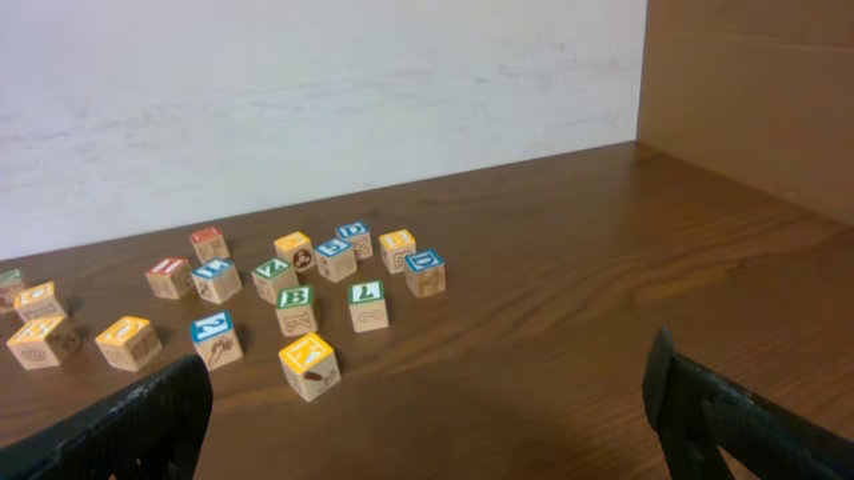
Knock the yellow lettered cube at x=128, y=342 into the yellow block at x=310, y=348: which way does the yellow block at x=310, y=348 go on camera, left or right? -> right
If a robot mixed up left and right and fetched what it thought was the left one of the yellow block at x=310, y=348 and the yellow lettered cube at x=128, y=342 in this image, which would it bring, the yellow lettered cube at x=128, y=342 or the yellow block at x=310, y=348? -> the yellow block
